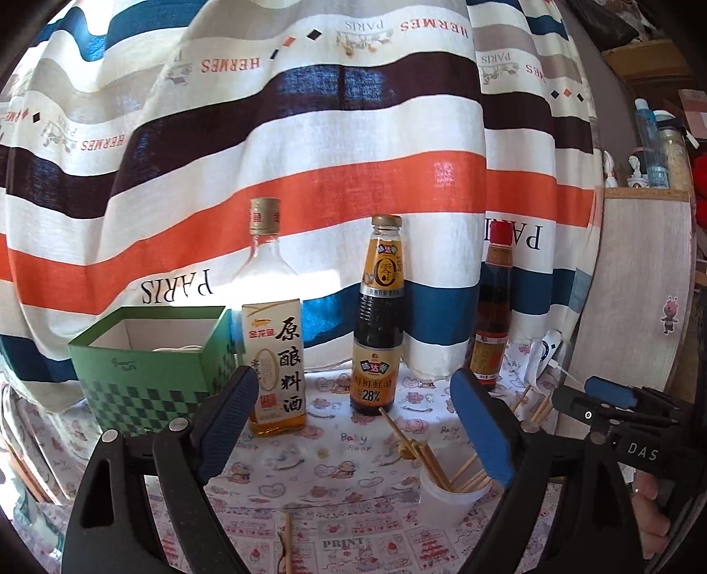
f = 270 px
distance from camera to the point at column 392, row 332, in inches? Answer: 12 in from the camera.
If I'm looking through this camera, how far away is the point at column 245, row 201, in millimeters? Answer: It's 258 mm away.
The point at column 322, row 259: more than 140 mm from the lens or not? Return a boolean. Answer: true
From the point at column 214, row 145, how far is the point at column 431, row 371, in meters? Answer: That's roughly 0.36 m.
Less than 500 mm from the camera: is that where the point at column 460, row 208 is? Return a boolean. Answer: true
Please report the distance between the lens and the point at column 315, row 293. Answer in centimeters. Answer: It's roughly 31 cm from the lens.
